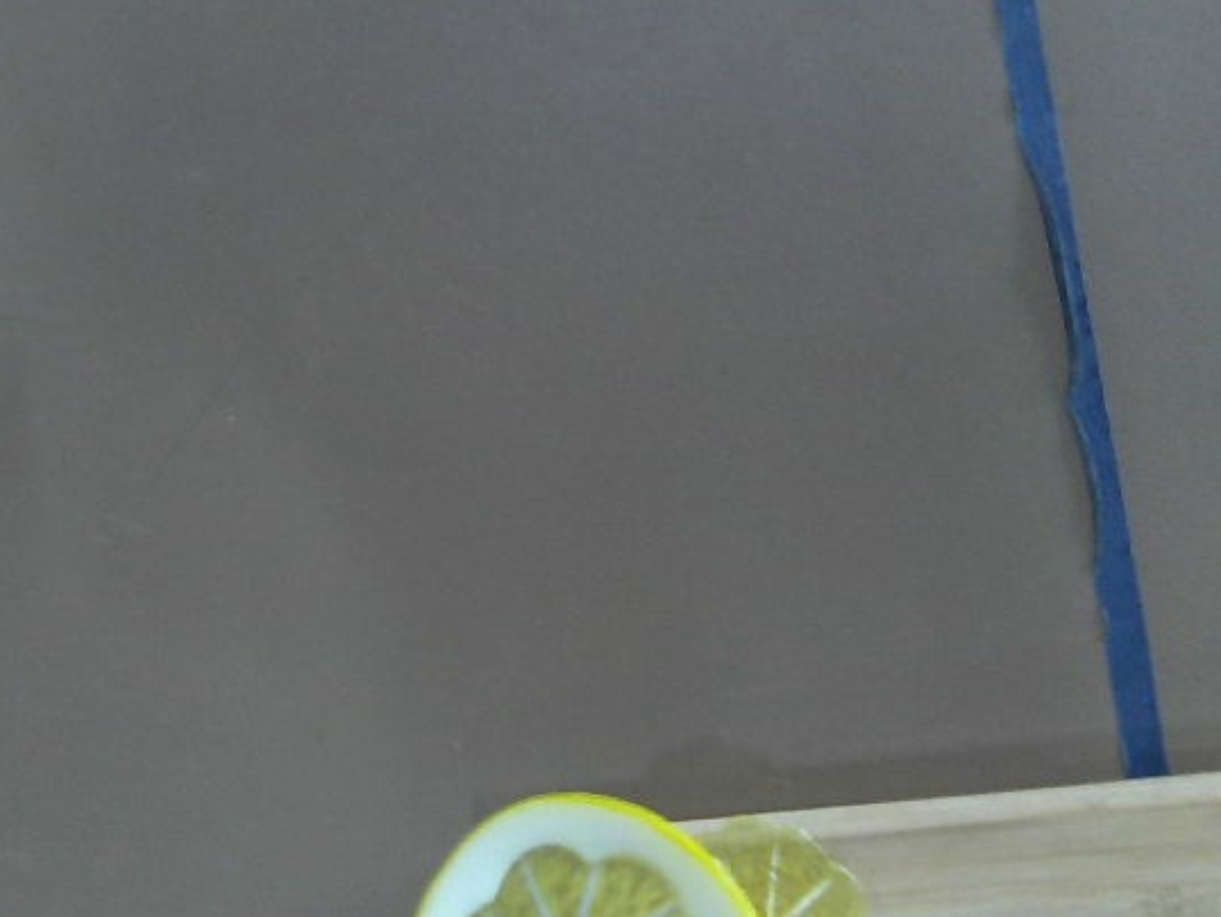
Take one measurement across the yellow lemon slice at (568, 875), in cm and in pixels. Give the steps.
Physical size ≈ 4.2 cm
Opposite edges: (436, 875), (729, 875)
Size in pixels = 729 − 436 = 293 px
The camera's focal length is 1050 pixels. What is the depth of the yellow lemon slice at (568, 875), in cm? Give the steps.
Distance = focal length × physical size ÷ size in pixels = 1050 × 4.2 ÷ 293 = 15.1 cm
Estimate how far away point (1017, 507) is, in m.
0.266
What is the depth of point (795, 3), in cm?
27.9
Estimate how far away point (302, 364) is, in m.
0.290
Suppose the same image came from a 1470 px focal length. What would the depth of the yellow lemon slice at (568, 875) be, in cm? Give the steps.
Distance = focal length × physical size ÷ size in pixels = 1470 × 4.2 ÷ 293 = 21.1 cm
